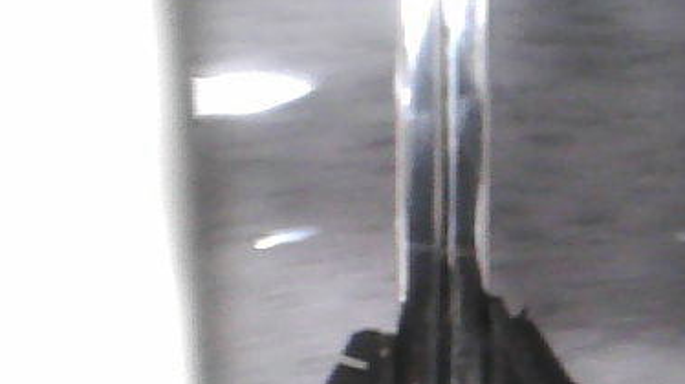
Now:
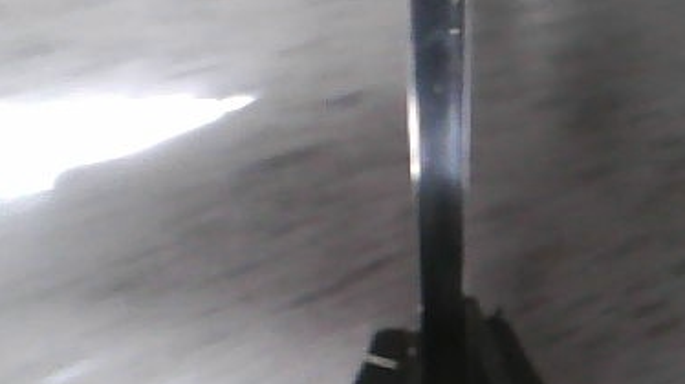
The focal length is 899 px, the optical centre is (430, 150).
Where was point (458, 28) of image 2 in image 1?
moved
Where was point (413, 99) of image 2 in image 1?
moved
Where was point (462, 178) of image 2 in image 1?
moved
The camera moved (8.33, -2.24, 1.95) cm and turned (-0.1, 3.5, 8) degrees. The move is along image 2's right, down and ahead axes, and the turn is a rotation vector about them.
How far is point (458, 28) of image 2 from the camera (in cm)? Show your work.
Match in image 1: it moved, so can't triangulate
Depth by eye ≈ 11.2 cm
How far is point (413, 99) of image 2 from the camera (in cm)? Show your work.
Match in image 1: it moved, so can't triangulate
Depth by eye ≈ 11.7 cm
